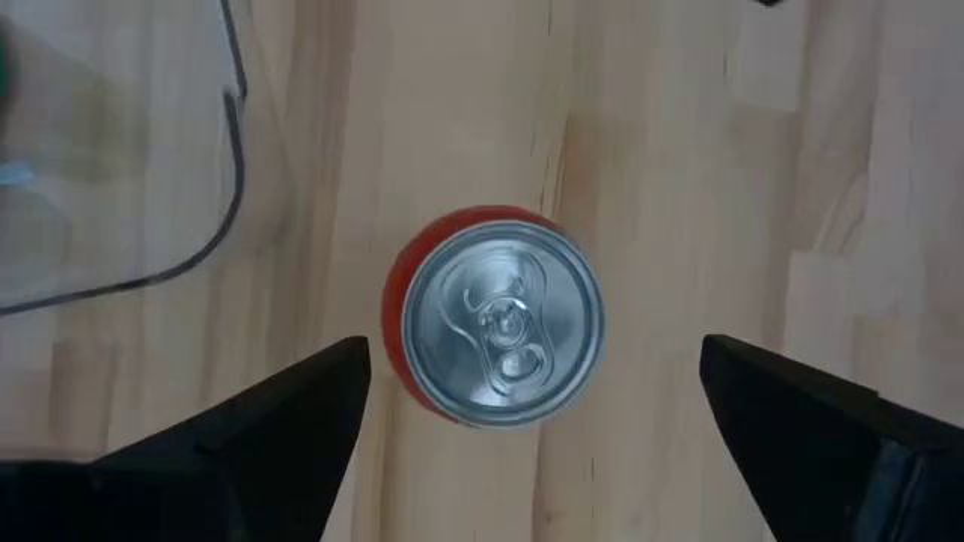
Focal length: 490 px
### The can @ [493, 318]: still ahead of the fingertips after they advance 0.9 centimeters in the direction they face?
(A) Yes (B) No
A

